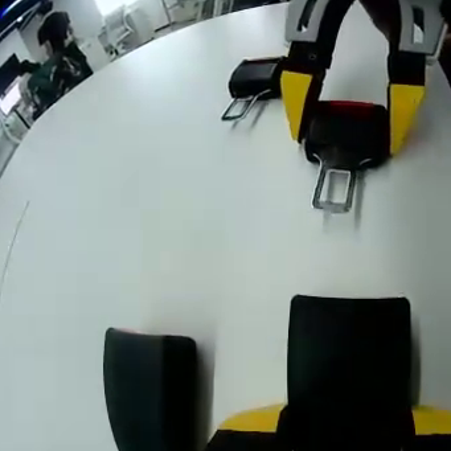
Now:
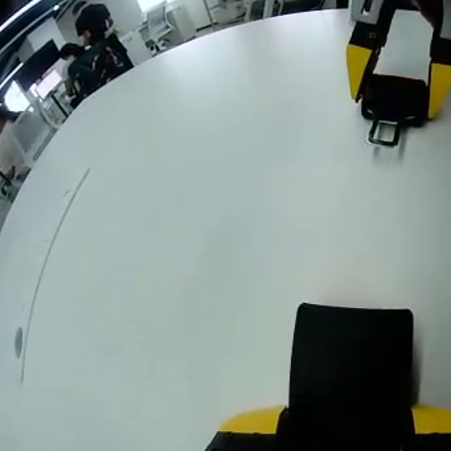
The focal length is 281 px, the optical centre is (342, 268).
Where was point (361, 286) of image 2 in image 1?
[179, 286]
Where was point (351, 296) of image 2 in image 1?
[170, 296]
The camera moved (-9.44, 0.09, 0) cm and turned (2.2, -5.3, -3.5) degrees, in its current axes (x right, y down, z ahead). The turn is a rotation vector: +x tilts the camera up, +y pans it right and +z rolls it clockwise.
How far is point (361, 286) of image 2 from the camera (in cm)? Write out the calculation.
In image 1: (179, 286)
Lens distortion: too large to triangulate
Depth by eye ≈ 15.4 cm
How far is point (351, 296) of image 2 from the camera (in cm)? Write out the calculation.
In image 1: (170, 296)
Lens distortion: too large to triangulate
Depth by eye ≈ 15.3 cm
